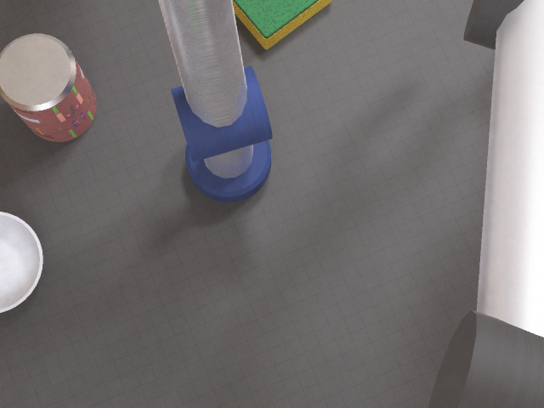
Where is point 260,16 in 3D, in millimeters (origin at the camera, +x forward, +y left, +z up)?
(910, 11, 187)

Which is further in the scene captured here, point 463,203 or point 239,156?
point 463,203

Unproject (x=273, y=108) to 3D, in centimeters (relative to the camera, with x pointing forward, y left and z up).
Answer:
(92.8, -0.1, 9.7)

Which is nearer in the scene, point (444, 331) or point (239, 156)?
point (239, 156)

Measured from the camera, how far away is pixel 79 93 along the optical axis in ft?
2.776

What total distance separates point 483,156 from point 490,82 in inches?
3.12

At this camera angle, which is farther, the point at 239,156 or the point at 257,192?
the point at 257,192

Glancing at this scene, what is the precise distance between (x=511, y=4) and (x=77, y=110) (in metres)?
0.442

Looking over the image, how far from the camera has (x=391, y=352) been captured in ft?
2.883

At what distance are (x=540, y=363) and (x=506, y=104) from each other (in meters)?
0.180

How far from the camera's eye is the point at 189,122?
725 millimetres

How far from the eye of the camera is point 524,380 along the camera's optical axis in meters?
0.404

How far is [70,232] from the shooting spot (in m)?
0.901

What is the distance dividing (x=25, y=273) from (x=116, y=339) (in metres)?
0.110

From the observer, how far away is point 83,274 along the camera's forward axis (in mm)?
893

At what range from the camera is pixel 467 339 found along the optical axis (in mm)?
432

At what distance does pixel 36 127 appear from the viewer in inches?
34.34

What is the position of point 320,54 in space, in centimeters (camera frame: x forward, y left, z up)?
(94.0, -5.0, 15.4)

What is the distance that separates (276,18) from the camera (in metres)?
0.910

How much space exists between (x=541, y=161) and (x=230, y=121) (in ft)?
0.972

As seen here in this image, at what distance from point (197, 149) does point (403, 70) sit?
0.296 metres
